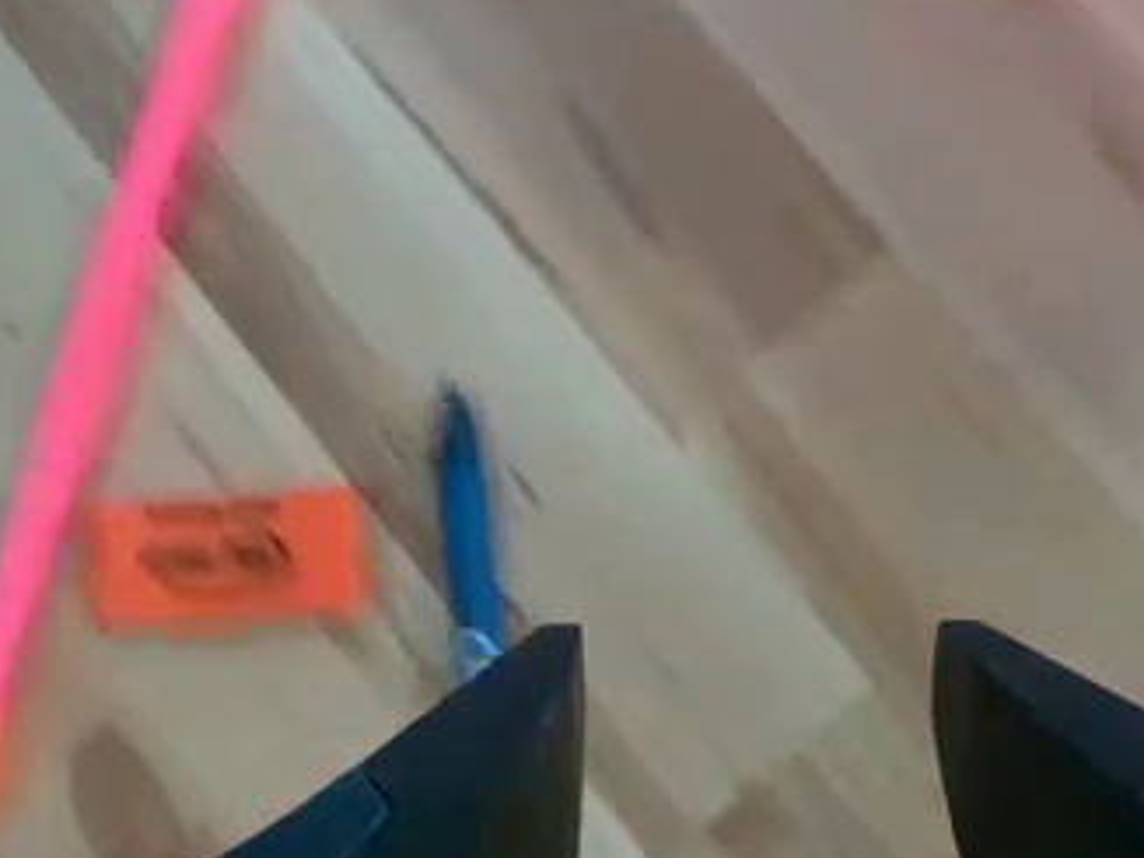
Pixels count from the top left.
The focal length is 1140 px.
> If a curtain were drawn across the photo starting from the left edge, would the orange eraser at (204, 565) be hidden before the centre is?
yes
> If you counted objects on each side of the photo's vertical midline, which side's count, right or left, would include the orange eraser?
left
